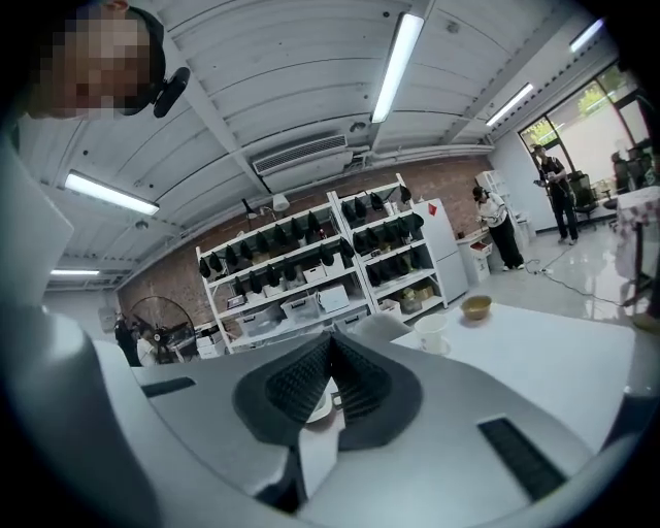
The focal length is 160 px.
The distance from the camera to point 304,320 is 195.4 cm.
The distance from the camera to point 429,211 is 214.6 cm.
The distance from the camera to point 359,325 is 90.8 cm.
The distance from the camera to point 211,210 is 273.6 cm.
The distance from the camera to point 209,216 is 285.5 cm.
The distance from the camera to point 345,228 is 201.1 cm.
